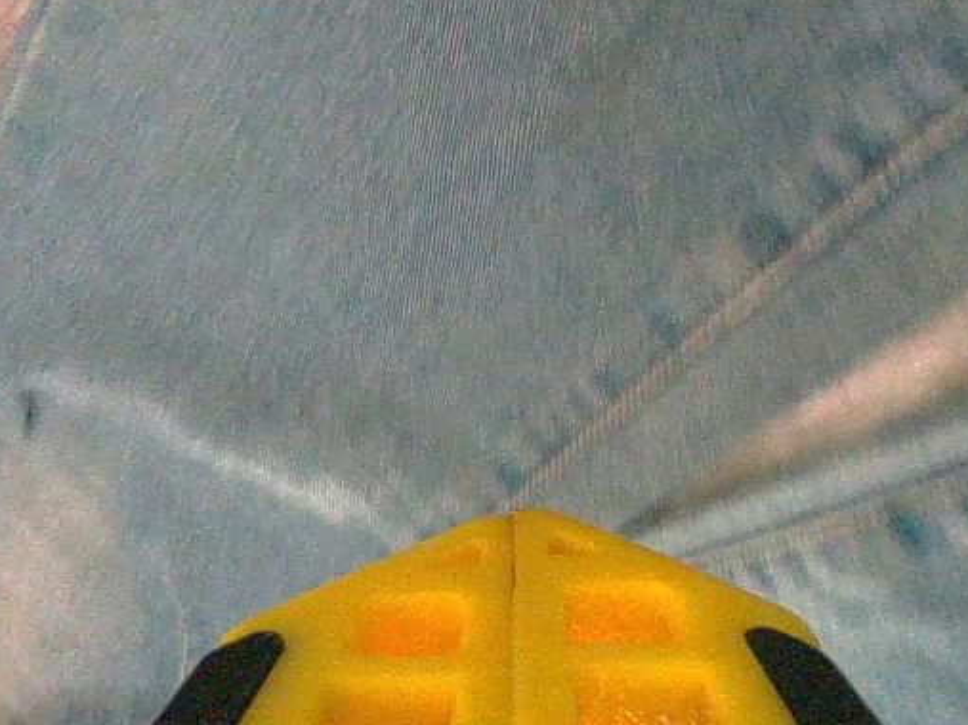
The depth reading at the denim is 6 inches.
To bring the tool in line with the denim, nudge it left.
